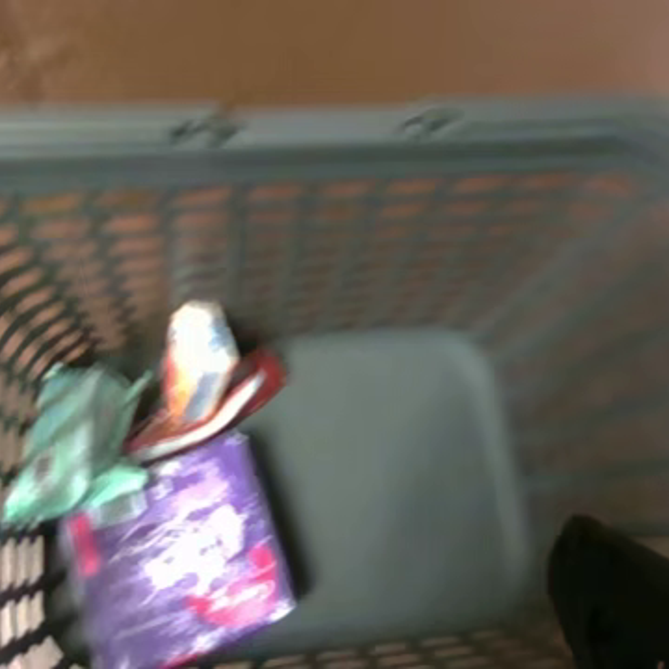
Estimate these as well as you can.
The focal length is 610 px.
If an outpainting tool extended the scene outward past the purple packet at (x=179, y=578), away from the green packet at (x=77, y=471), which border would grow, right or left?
right
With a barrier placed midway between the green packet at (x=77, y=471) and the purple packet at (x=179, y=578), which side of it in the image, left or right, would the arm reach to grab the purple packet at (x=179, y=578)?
right
